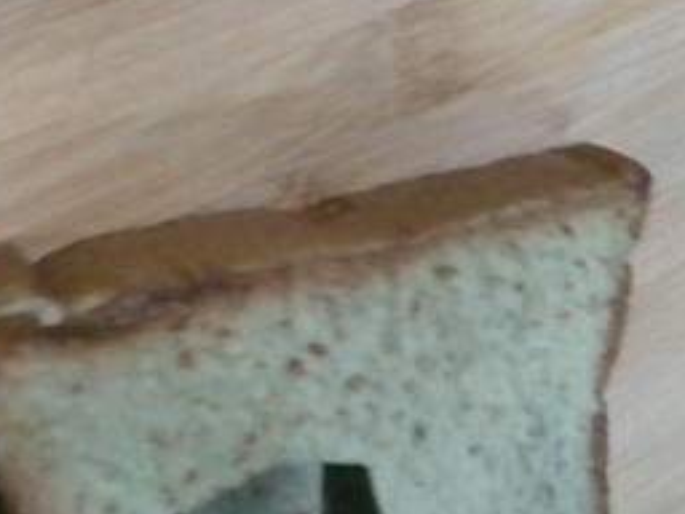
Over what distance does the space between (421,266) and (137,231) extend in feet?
0.141

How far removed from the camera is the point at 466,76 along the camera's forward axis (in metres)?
0.177

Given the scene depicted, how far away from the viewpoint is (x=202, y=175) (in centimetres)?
15.7

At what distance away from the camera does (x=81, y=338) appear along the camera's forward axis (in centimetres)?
13.8

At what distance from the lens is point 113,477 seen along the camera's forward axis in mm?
148

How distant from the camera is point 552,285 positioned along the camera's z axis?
17.4 centimetres

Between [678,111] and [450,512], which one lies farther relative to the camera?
[678,111]

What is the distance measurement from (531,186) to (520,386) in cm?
3.4

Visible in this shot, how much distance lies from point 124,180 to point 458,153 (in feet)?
0.200

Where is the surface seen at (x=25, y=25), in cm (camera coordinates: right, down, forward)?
(-4.3, -3.1, 13.5)

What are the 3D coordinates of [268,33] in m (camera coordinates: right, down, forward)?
(-0.011, -0.034, 0.155)

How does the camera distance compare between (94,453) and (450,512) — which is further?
(450,512)

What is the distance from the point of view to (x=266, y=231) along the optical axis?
0.512 ft

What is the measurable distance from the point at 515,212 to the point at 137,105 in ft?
0.202

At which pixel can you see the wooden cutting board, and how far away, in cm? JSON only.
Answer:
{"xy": [250, 4], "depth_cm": 15.1}

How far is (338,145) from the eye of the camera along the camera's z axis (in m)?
0.168

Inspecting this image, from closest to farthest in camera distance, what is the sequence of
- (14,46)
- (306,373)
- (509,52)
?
(14,46)
(306,373)
(509,52)

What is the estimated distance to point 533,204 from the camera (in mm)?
169
